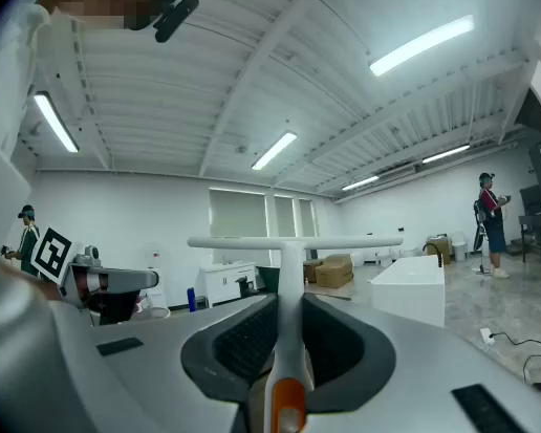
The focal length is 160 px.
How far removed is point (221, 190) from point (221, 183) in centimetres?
16.6

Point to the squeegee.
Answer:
(284,263)

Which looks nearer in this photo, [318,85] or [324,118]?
[318,85]

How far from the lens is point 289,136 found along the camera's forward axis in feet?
6.976

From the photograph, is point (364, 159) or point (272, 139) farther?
point (364, 159)

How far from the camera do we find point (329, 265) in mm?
3423

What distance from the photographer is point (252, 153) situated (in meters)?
3.093

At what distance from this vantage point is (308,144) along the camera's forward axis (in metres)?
2.861

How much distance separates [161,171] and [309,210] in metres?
4.470

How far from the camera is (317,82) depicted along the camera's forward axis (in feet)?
5.031

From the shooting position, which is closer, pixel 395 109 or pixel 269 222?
pixel 395 109

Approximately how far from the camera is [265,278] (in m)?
3.444

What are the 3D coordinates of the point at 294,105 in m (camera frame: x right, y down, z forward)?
(0.293, -1.554, 1.924)

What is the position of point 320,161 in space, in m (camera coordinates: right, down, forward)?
(1.181, -1.325, 3.569)

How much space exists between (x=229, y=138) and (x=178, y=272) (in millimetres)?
2702

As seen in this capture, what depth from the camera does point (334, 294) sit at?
2.803 metres

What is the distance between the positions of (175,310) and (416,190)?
6827mm

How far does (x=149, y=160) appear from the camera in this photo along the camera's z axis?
2.796 meters
